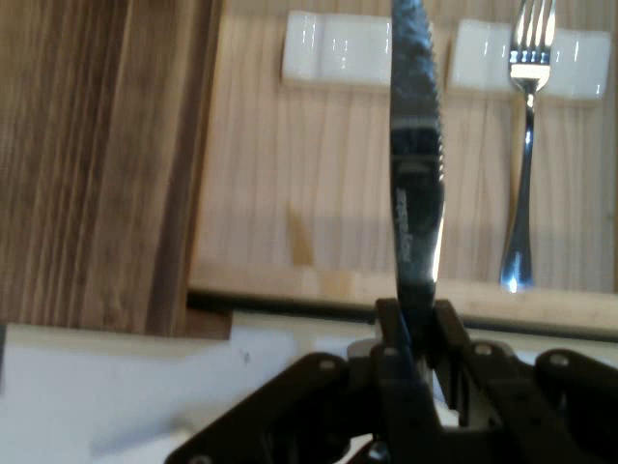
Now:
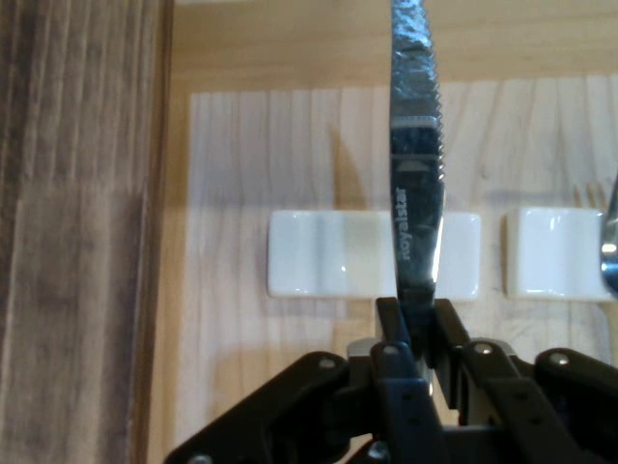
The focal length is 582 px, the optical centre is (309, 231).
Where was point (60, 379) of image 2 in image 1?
[161, 49]
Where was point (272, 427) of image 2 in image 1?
on the gripper
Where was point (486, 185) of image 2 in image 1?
[440, 17]
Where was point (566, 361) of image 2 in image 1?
on the gripper
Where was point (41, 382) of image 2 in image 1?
[148, 51]
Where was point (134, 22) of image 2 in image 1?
out of view
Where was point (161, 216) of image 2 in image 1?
out of view
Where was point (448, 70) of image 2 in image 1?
out of view
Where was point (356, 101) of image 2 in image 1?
out of view
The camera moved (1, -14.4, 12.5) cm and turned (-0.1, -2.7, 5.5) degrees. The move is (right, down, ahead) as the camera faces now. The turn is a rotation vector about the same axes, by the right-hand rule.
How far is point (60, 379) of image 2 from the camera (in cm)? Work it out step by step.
Same point in image 1: (161, 49)
Lens distortion: small
With the camera's turn undone = (161, 49) rotated by (0.1, 2.7, -5.5) degrees = (173, 64)
Parallax in y = 64 − 379 = -315 px
Pixels from centre = 64 − 231 = -167 px
Depth = (focal length × move down − pixels from centre × move ahead) / parallax = (582 × (-14.4) − (-167) × 12.5) / (-315) = (-8380.8 − (-2087.5)) / (-315) = -6293.3 / (-315) = 20.0 cm
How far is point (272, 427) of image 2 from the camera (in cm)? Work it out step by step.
Same point in image 1: it moves with the camera, so can't triangulate
Estimated depth ≈ 11.2 cm
